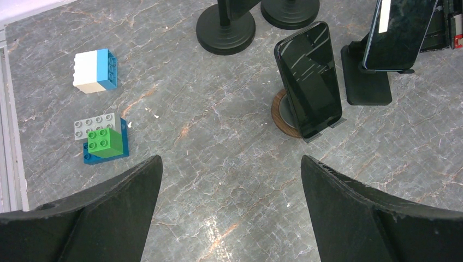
Is the fingertip distance to the green brick shorter than 5 inches? (Y/N)
N
Is the fingertip distance to the phone stand at (367, 82) shorter than 20 inches? (Y/N)
Y
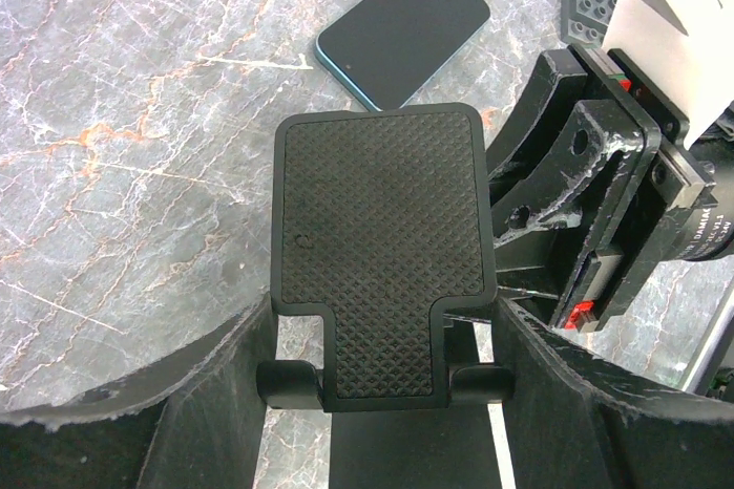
Is the fingertip distance to the phone shorter than 4 inches? (Y/N)
N
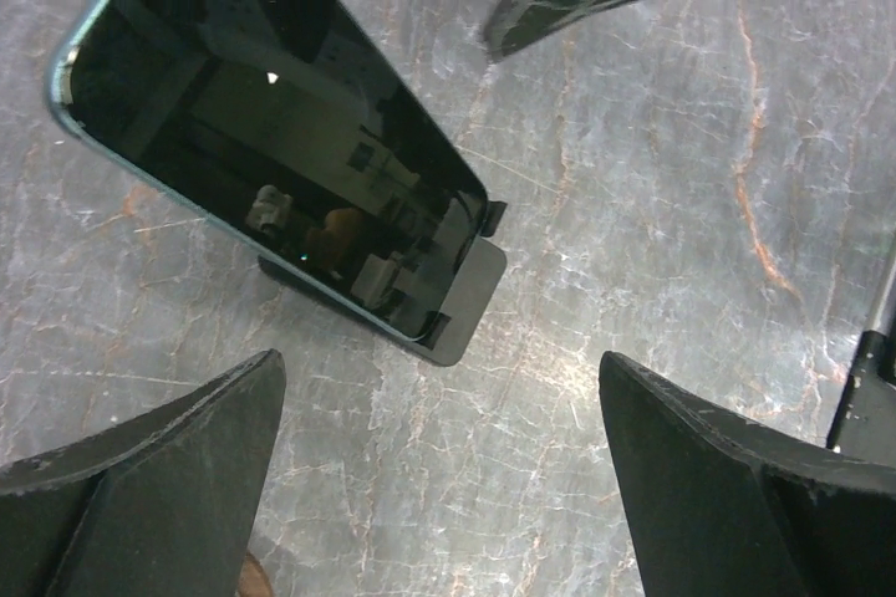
Is the fingertip distance to the phone at (238, 96) shorter than 2 inches? (Y/N)
N
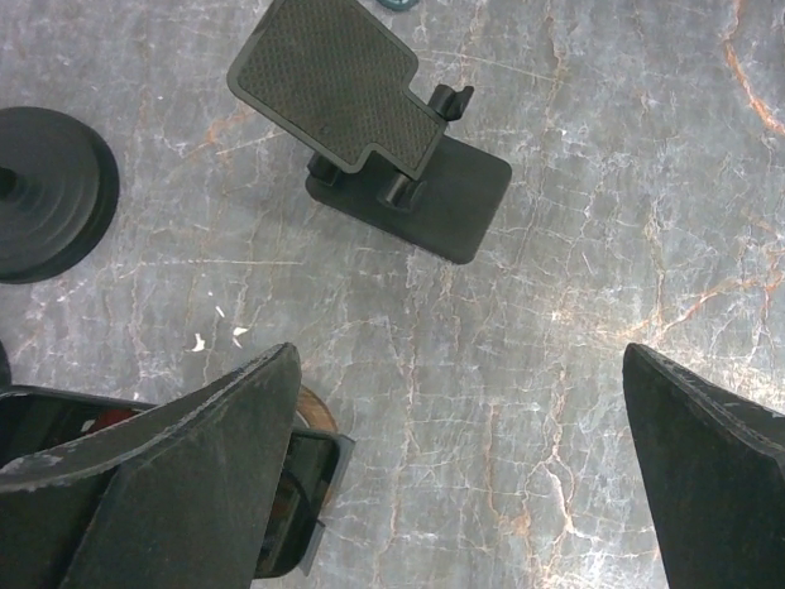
Is the fingertip distance to the stand at (25, 190) shorter than 20 inches? (Y/N)
Y
